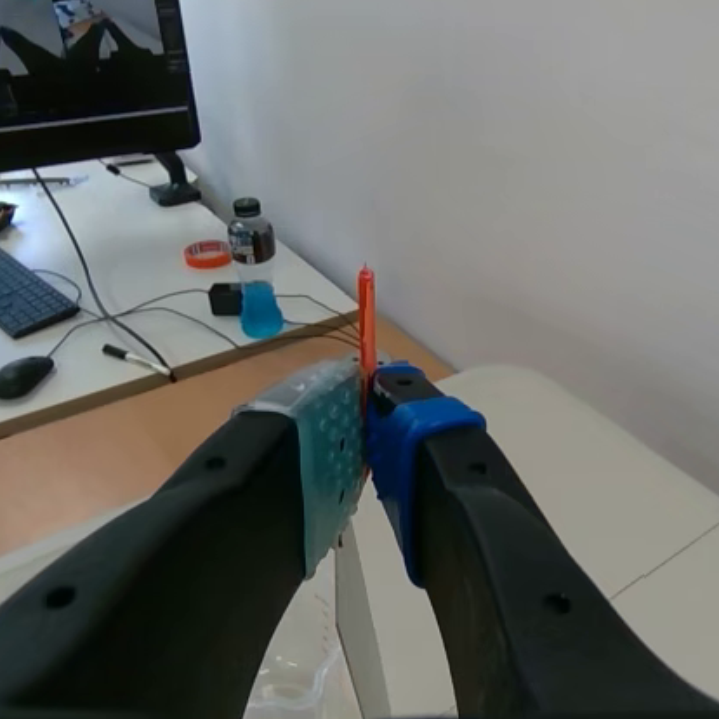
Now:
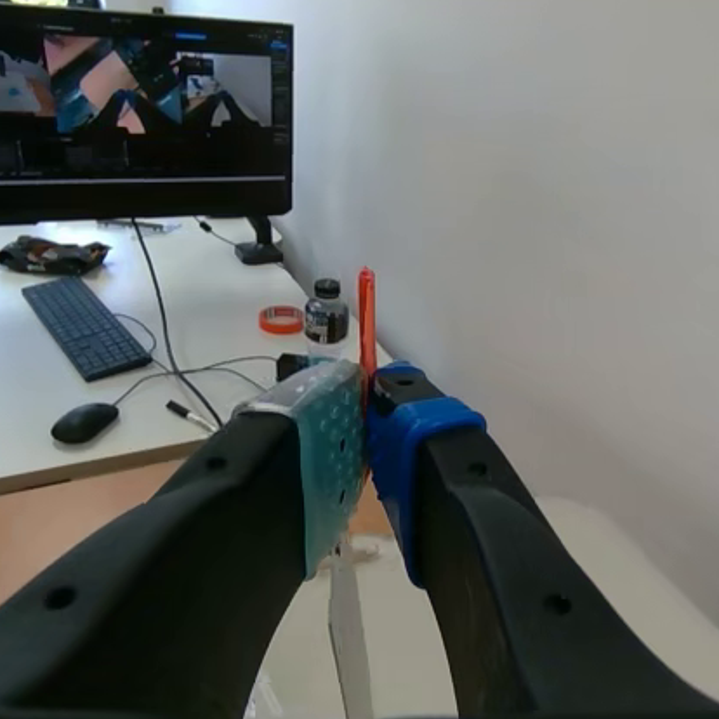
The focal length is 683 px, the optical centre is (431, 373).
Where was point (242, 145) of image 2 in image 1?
[136, 76]
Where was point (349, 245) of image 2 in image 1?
[266, 170]
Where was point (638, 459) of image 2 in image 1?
[570, 325]
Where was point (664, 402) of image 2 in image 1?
[586, 264]
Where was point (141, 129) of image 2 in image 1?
[24, 69]
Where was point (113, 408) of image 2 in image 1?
[48, 360]
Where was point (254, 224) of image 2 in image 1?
[165, 165]
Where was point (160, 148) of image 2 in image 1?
[48, 89]
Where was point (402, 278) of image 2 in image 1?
[322, 194]
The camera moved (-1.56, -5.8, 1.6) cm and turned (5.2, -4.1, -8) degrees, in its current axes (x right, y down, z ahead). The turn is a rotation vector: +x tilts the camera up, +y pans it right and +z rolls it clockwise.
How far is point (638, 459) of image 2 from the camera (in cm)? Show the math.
Same point in image 1: (570, 325)
Lens distortion: small
Corrected for the turn = (570, 325) rotated by (-5.2, 4.1, 8) degrees = (623, 410)
Disparity in y = 410 - 459 = -49 px
Pixels from centre = 410 - 373 = 37 px
Depth = (focal length * move down - pixels from centre * move ahead) / disparity = (683 * (-5.8) - 37 * 1.6) / (-49) = (-3961.4 - 59.2) / (-49) = -4020.6 / (-49) = 82.1 cm
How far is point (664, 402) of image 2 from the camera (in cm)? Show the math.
Same point in image 1: (586, 264)
Lens distortion: small
Corrected for the turn = (586, 264) rotated by (-5.2, 4.1, 8) degrees = (646, 351)
Disparity in y = 351 - 402 = -51 px
Pixels from centre = 351 - 373 = -22 px
Depth = (focal length * move down - pixels from centre * move ahead) / disparity = (683 * (-5.8) - (-22) * 1.6) / (-51) = (-3961.4 - (-35.2)) / (-51) = -3926.2 / (-51) = 77.0 cm
